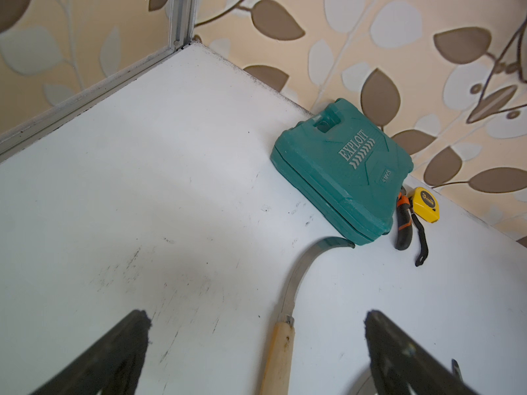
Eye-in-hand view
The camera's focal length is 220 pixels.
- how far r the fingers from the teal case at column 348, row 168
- Roughly 281mm.
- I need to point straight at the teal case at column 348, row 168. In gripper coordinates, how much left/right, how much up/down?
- 135mm right; 23mm down.
